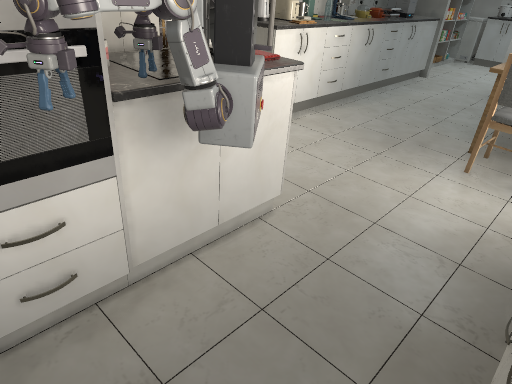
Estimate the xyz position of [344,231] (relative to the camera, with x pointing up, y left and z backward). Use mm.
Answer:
(-232, -519, -2176)

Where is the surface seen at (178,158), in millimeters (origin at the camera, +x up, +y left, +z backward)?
(139, 322, -1540)

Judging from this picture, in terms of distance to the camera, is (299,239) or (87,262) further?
(299,239)

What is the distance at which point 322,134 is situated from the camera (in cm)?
353.9

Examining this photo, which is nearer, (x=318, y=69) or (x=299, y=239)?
(x=299, y=239)

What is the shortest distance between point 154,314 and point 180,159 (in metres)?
0.660

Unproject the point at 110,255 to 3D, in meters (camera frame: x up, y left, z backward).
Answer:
(-0.249, 0.571, -1.457)

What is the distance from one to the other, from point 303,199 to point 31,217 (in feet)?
5.405

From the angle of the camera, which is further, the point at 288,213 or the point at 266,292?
the point at 288,213

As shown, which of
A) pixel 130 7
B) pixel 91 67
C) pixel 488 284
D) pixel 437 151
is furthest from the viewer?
pixel 437 151

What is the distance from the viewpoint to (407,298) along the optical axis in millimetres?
1739

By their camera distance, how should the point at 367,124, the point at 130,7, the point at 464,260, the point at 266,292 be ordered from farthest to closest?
the point at 367,124, the point at 464,260, the point at 266,292, the point at 130,7

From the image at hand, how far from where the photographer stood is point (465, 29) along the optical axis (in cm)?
752.6

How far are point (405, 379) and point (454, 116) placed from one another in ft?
12.493

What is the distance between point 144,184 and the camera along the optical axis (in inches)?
57.71

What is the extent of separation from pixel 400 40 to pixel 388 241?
3.982 metres

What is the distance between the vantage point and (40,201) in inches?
46.17

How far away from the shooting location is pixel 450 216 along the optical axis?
2403mm

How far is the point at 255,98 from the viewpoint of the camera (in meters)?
0.987

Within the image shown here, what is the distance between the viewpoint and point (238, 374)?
134.9 cm

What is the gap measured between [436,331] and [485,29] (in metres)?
7.798

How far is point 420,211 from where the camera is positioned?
95.71 inches

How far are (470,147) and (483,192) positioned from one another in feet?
2.601
